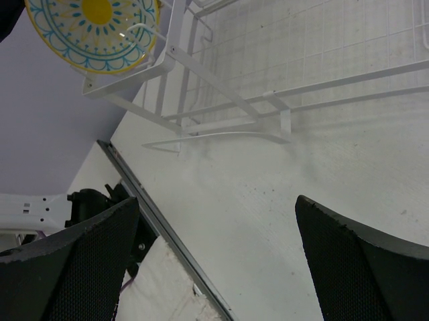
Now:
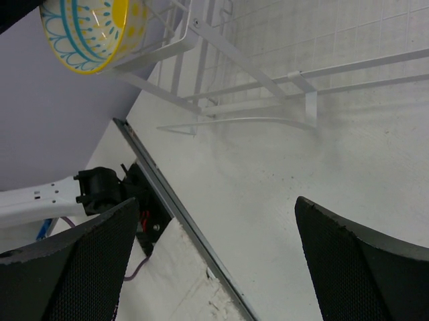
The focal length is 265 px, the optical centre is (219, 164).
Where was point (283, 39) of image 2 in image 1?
[259, 64]
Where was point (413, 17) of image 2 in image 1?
[369, 44]
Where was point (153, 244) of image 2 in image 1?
[139, 264]
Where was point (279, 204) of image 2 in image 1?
[261, 217]
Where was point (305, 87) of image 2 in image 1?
[279, 105]
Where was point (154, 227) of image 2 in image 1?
[139, 246]
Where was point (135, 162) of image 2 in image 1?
[120, 183]
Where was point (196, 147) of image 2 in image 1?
[180, 165]
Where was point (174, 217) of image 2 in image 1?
[160, 235]
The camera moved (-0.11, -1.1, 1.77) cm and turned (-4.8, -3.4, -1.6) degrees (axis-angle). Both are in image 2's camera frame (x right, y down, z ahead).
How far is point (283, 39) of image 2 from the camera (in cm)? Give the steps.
In image 1: (259, 64)
Lens distortion: small
Without the rotation = (259, 64) rotated by (4.8, 3.4, 1.6) degrees = (280, 38)
Shift in x = 280 - 283 = -3 px, too small to triangulate
Depth by eye ≈ 44.2 cm
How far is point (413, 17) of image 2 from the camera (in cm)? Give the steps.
In image 1: (369, 44)
Lens distortion: small
Without the rotation = (369, 44) rotated by (4.8, 3.4, 1.6) degrees = (402, 16)
Shift in x = 402 - 413 = -11 px
Pixels from centre = 402 - 219 = 183 px
Depth = (focal length · move right - pixels from centre · move ahead) / shift = (265 · (-0.11) - 183 · 1.77) / (-11) = (-29.15 - 323.91) / (-11) = -353.06 / (-11) = 32.1 cm
